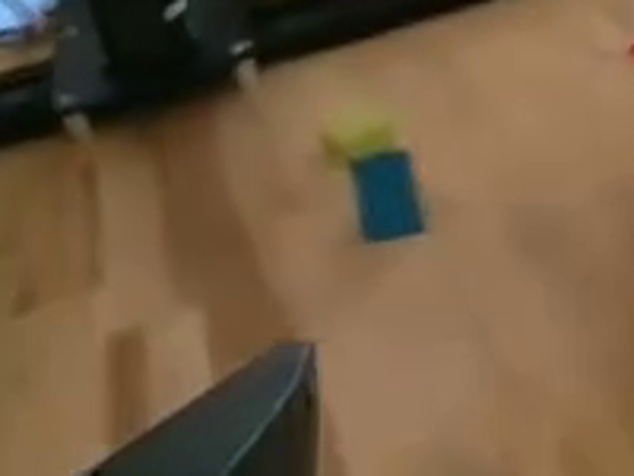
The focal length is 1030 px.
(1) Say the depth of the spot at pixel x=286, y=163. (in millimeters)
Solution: 567 millimeters or so.
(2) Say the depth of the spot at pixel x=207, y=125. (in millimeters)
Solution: 625 millimeters or so.
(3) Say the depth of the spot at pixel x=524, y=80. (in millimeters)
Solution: 575 millimeters or so.
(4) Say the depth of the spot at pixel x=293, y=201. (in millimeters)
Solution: 534 millimeters or so.
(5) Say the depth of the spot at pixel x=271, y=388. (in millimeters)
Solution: 93 millimeters or so.
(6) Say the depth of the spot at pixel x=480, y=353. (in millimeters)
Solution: 411 millimeters or so.
